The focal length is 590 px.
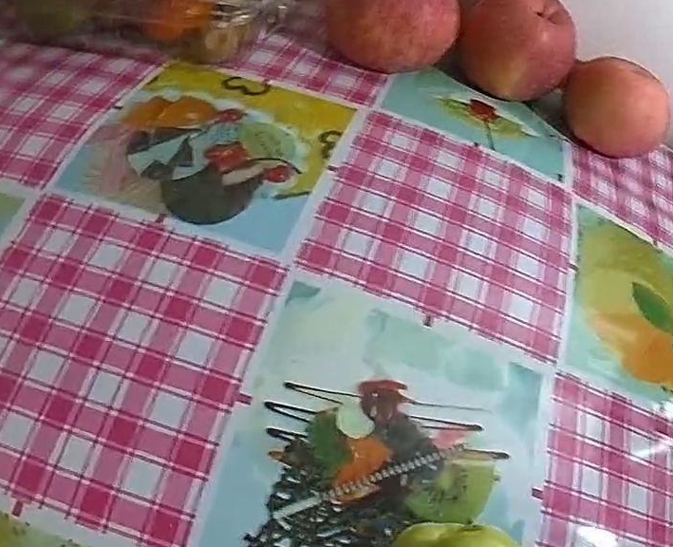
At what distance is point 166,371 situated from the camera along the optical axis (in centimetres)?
20.9

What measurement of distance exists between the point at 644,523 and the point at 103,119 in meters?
0.323

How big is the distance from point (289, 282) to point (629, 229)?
0.211 m

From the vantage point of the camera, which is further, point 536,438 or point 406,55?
point 406,55

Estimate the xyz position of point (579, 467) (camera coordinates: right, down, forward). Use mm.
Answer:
(101, 79, 218)

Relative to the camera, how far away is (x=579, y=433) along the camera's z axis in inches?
9.00

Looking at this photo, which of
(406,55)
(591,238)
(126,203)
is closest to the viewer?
(126,203)

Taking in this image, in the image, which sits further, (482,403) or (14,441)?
(482,403)

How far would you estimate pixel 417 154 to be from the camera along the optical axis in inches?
12.10

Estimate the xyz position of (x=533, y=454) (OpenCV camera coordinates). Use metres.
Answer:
(0.080, 0.072, 0.218)

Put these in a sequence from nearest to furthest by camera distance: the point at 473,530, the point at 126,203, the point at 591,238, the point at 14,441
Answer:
the point at 473,530 → the point at 14,441 → the point at 126,203 → the point at 591,238

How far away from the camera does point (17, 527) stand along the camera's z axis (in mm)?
164

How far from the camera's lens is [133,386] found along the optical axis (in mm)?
203

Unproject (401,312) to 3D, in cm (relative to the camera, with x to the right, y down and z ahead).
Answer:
(2.7, 1.7, 24.5)

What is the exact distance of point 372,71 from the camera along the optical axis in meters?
0.357

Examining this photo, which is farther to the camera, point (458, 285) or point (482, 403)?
point (458, 285)

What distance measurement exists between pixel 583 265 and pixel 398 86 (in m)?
0.157

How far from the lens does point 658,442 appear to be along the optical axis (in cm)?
23.5

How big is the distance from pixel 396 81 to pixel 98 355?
24.2 cm

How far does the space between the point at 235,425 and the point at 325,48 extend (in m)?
0.257

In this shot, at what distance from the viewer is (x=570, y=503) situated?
207 millimetres

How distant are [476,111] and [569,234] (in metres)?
0.106

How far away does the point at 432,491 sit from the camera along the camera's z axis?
0.200 metres
